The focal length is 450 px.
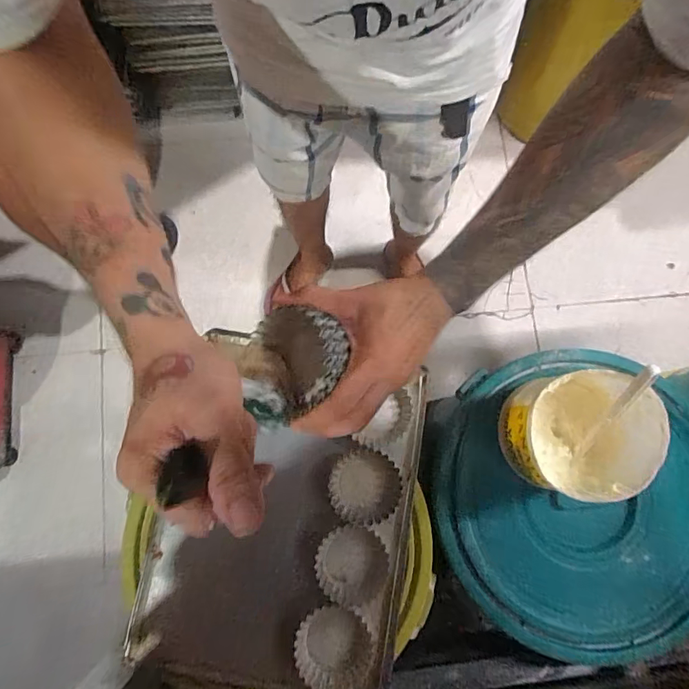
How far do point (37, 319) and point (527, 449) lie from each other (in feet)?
4.085

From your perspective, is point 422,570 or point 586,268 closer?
point 422,570

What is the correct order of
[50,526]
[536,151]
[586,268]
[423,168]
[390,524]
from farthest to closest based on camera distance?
[586,268] → [50,526] → [423,168] → [390,524] → [536,151]

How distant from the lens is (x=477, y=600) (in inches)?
24.70

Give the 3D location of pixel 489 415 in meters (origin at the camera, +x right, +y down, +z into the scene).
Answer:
(0.220, 0.107, 0.684)

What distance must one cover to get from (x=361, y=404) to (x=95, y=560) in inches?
41.86

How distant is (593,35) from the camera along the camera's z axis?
3.575ft

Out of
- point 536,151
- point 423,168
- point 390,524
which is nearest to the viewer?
point 536,151

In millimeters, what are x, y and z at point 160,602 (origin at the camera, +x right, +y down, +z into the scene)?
(-243, 340, 595)

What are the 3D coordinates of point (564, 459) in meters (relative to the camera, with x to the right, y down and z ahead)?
(0.313, 0.164, 0.641)

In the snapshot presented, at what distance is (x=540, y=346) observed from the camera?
1.209 metres

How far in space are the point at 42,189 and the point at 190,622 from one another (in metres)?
0.559

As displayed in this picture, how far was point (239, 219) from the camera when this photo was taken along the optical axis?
1278 millimetres

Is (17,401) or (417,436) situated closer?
(417,436)

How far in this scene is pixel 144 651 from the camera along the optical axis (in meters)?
0.576

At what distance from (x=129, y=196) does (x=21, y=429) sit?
1133mm

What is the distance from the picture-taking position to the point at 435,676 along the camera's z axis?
25.74 inches

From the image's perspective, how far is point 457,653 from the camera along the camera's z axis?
2.259ft

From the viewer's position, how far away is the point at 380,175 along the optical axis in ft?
4.166

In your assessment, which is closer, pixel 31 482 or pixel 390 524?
pixel 390 524

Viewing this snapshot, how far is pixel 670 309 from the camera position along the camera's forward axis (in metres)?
1.239

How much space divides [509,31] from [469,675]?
2.795 ft

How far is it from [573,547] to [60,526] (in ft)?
3.611
